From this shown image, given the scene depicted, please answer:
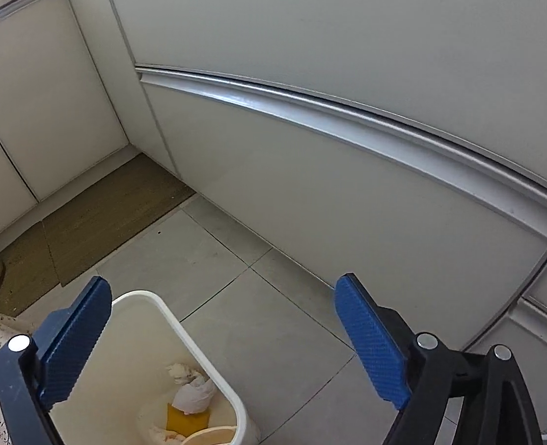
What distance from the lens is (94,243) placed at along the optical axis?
0.76 metres

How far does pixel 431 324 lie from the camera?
1.122 feet

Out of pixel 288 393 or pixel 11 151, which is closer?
pixel 288 393

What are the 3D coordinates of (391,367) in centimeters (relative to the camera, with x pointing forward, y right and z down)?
(7.2, 3.3, 3.9)

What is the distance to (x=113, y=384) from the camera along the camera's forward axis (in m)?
0.36

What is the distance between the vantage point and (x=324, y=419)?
16.75 inches

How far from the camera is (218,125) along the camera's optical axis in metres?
0.44

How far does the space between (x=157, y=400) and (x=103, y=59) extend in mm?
837

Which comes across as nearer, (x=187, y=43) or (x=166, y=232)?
(x=187, y=43)

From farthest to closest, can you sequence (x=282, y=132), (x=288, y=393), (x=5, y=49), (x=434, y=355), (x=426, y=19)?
(x=5, y=49) > (x=288, y=393) > (x=282, y=132) > (x=426, y=19) > (x=434, y=355)

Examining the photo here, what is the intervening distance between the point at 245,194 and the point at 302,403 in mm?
379

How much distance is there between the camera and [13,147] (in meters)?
0.66

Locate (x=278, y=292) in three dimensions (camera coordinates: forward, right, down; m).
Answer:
(0.608, 0.013, 0.141)

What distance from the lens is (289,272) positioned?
25.00 inches

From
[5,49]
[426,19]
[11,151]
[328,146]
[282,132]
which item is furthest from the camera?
[11,151]

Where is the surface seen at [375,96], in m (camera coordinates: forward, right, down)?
(0.227, 0.088, -0.101)

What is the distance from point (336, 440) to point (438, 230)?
1.234ft

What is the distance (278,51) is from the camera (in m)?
0.27

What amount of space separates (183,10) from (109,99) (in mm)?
695

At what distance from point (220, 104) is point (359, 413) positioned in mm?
536

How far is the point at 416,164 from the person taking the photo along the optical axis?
0.775 feet

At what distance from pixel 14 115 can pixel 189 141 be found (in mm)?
628

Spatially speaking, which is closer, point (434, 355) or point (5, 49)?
point (434, 355)
